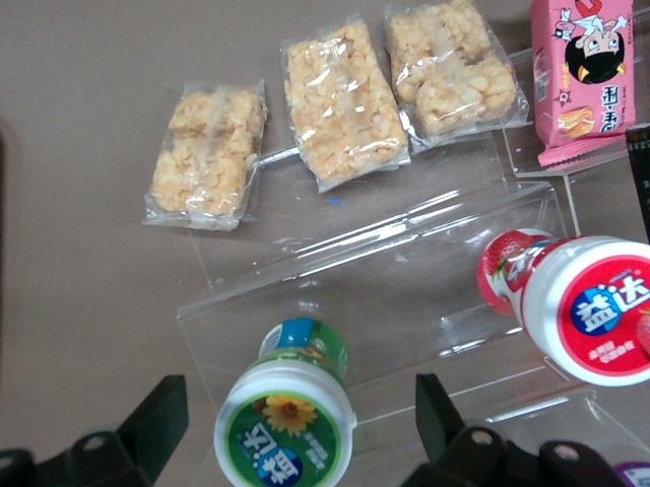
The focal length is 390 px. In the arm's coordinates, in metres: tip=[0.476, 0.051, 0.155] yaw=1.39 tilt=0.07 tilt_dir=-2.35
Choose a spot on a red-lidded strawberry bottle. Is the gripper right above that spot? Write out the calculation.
Red-lidded strawberry bottle: pixel (576, 291)
Spot straight below the gripper: (305, 378)
Gap right in the picture ≈ 0.099 m
Gap up in the picture ≈ 0.034 m
Picture right, in the arm's axes = (cos(yaw), sin(yaw)) = (cos(1.39), sin(1.39)) = (0.180, 0.984)
Picture up, in the arm's axes = (-sin(yaw), cos(yaw)) = (-0.984, 0.180)
Move = gap right * picture right + gap up * picture up = 0.099 * (0.180, 0.984) + 0.034 * (-0.984, 0.180) = (-0.016, 0.104) m
Target = tip + move = (0.476, 0.051) + (-0.016, 0.104) = (0.460, 0.155) m
Distance to move = sqrt((-0.016)^2 + 0.104^2) = 0.105 m
Lined up (within 0.02 m)? 0.105 >= 0.02, so no
